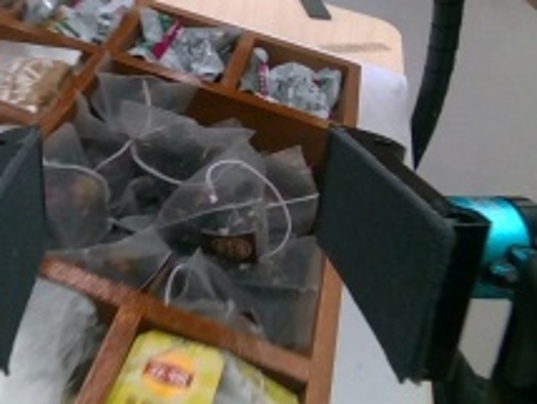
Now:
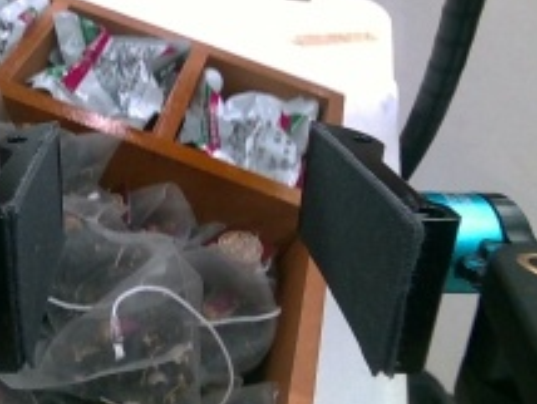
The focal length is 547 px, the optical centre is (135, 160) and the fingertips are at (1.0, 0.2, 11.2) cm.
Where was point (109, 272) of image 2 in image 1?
[200, 157]
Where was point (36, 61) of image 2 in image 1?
[128, 42]
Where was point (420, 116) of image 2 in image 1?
[423, 108]
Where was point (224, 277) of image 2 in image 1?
[279, 173]
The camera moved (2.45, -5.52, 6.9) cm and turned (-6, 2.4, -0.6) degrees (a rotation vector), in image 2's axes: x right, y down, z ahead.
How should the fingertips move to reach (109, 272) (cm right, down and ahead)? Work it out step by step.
Same point in image 1: (200, 157)
Lens distortion: small
Without the rotation = (200, 157) rotated by (6, -2.4, 0.6) degrees = (177, 100)
Disparity in y = 100 - 272 = -172 px
Pixels from centre = 100 - 160 = -60 px
Depth = (focal length · move down - pixels from centre · move ahead) / disparity = (547 · (-5.52) - (-60) · 6.9) / (-172) = (-3019.44 - (-414)) / (-172) = -2605.44 / (-172) = 15.1 cm
Right of the camera = (x - centre x) · depth / focal length = (109 - 135) · 15.1 / 547 = -0.7 cm
Down from the camera = (y - centre y) · depth / focal length = (272 - 160) · 15.1 / 547 = 3.1 cm
From the fingertips = (right, down, depth) - fingertips = (-0.7, 3.1, 15.1) - (1.0, 0.2, 11.2) = (-1.7, 2.9, 3.9) cm
Is that point where the fingertips would close? no
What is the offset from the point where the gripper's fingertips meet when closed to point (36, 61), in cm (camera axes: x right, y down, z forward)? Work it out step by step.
Same point in image 1: (128, 42)
Lens distortion: small
Without the rotation = (128, 42) rotated by (6, -2.4, 0.6) degrees = (106, -20)
Disparity in y = -20 - 61 = -81 px
Pixels from centre = -20 - 160 = -180 px
Depth = (focal length · move down - pixels from centre · move ahead) / disparity = (547 · (-5.52) - (-180) · 6.9) / (-81) = (-3019.44 - (-1242)) / (-81) = -1777.44 / (-81) = 21.9 cm
Right of the camera = (x - centre x) · depth / focal length = (36 - 135) · 21.9 / 547 = -4.0 cm
Down from the camera = (y - centre y) · depth / focal length = (61 - 160) · 21.9 / 547 = -4.0 cm
From the fingertips = (right, down, depth) - fingertips = (-4.0, -4.0, 21.9) - (1.0, 0.2, 11.2) = (-5.0, -4.2, 10.7) cm
Is that point where the fingertips would close? no
